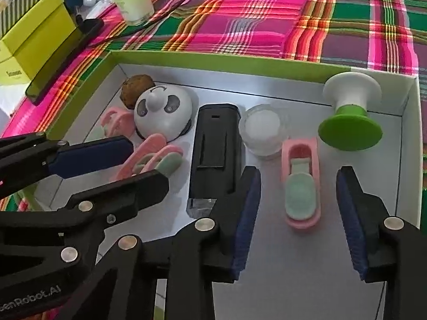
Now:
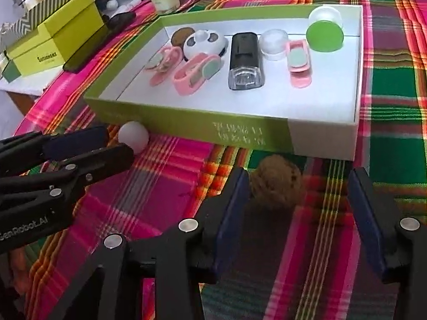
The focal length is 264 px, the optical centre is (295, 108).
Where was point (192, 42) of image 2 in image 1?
[144, 109]
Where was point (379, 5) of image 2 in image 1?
[426, 42]
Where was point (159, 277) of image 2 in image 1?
on the gripper
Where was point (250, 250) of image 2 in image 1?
out of view
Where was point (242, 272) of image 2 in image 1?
out of view
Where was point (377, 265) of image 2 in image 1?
on the gripper
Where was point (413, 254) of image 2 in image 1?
on the gripper
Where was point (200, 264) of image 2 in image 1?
on the gripper
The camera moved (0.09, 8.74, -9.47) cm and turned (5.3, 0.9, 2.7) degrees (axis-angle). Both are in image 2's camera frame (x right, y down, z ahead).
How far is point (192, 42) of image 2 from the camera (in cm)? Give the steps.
Same point in image 1: (144, 109)
Lens distortion: too large to triangulate
Depth ~ 24.9 cm
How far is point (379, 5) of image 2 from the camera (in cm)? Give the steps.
Same point in image 1: (426, 42)
Lens distortion: too large to triangulate
Depth ~ 30.3 cm
